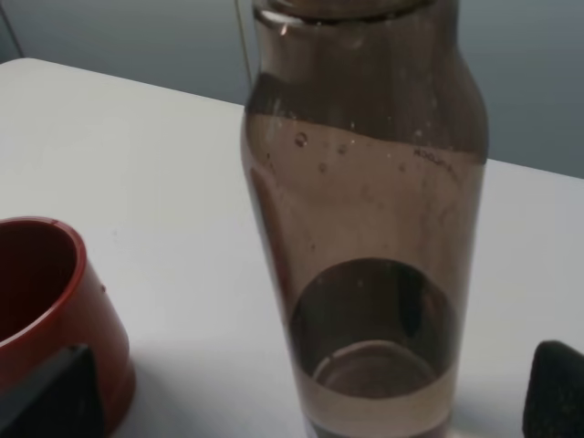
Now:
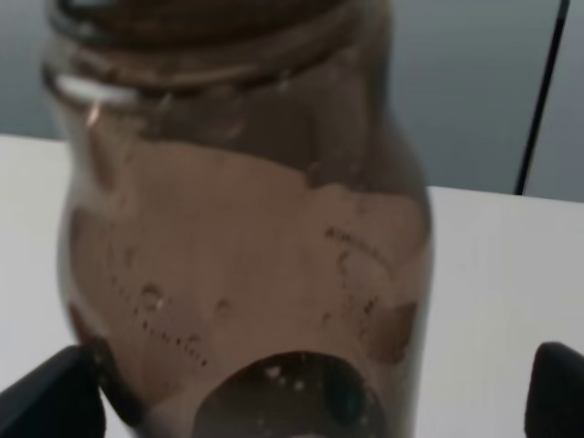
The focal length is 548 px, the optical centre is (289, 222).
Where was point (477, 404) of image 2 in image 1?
[528, 341]
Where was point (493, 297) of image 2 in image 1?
[563, 260]
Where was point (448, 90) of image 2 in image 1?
[565, 77]
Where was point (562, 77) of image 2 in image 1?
out of view
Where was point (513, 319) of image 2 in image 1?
[578, 280]
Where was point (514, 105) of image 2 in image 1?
out of view
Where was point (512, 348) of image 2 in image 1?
[571, 303]
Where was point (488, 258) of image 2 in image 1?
[567, 228]
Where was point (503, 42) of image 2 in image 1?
out of view
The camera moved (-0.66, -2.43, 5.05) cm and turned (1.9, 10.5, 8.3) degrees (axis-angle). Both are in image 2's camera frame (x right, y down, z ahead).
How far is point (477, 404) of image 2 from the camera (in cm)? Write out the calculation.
Same point in image 1: (528, 341)
Lens distortion: small
Corrected for the turn = (528, 341) rotated by (-1.9, -10.5, -8.3) degrees = (432, 325)
Disparity in y = 325 − 404 = -79 px
Pixels from centre = 325 − 222 = 103 px
Depth = (focal length × move down − pixels from centre × move ahead) ÷ disparity = (548 × (-2.43) − 103 × 5.05) ÷ (-79) = (-1331.64 − 520.15) ÷ (-79) = -1851.79 ÷ (-79) = 23.4 cm
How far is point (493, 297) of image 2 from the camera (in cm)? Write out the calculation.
Same point in image 1: (563, 260)
Lens distortion: small
Corrected for the turn = (563, 260) rotated by (-1.9, -10.5, -8.3) degrees = (451, 245)
Disparity in y = 245 − 297 = -52 px
Pixels from centre = 245 − 222 = 23 px
Depth = (focal length × move down − pixels from centre × move ahead) ÷ disparity = (548 × (-2.43) − 23 × 5.05) ÷ (-52) = (-1331.64 − 116.15) ÷ (-52) = -1447.79 ÷ (-52) = 27.8 cm
